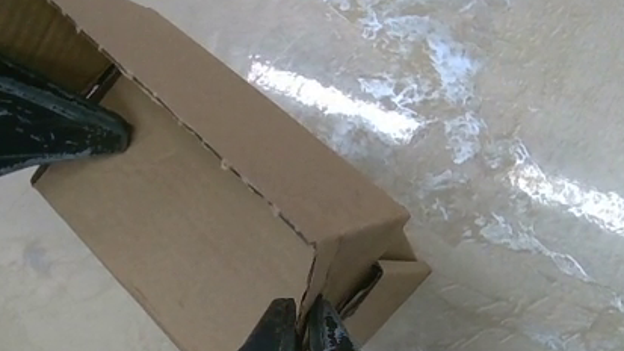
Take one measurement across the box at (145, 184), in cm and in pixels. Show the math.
Actual size ≈ 7.1 cm
Endpoints: (93, 250), (234, 75)
Size in pixels = √((234 - 93)² + (250 - 75)²) = 225 px
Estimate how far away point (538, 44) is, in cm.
24.2
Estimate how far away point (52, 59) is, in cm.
17.8
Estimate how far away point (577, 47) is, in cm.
23.7
